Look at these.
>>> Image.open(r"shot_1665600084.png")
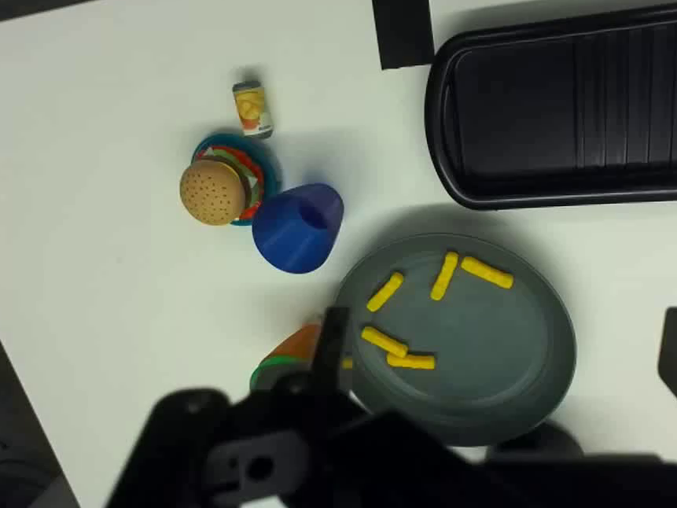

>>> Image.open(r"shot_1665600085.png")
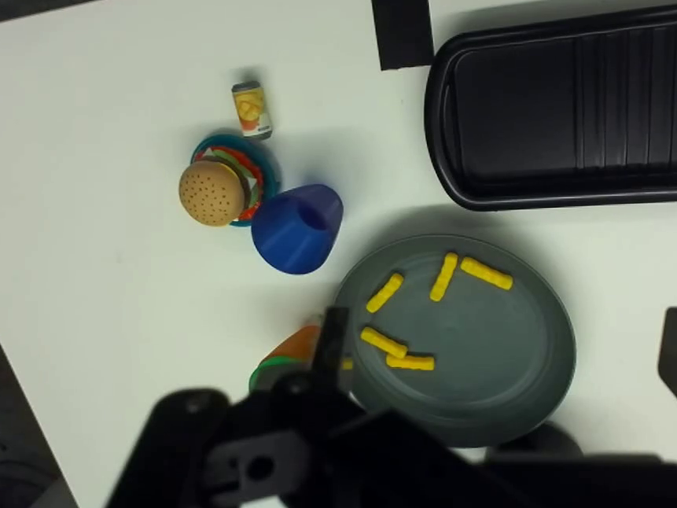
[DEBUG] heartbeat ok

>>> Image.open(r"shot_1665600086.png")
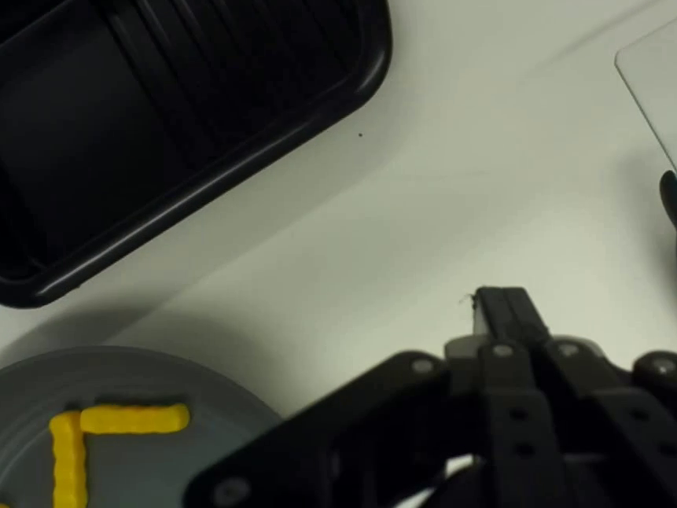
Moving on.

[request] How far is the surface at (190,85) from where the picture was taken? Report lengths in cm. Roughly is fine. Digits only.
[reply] 30
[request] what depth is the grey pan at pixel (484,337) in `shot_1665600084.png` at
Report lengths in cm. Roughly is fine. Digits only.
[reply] 59
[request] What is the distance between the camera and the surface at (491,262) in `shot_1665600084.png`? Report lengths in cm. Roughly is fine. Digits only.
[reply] 55
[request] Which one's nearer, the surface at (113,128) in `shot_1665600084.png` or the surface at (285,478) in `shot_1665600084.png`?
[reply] surface at (285,478) in `shot_1665600084.png`
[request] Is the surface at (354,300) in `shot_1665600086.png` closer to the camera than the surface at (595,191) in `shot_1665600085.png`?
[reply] Yes
